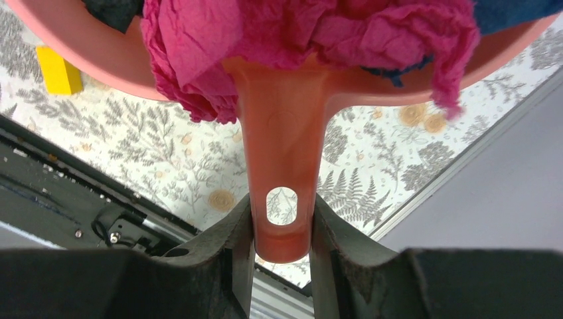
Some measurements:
Prompt: Give me the depth of pixel (95, 154).
Response: 38.2 cm

Prompt: Depth reading at pixel (251, 16)?
Response: 6.6 cm

Prompt: Using depth, how far is pixel (251, 16) from pixel (95, 154)?
Response: 40.0 cm

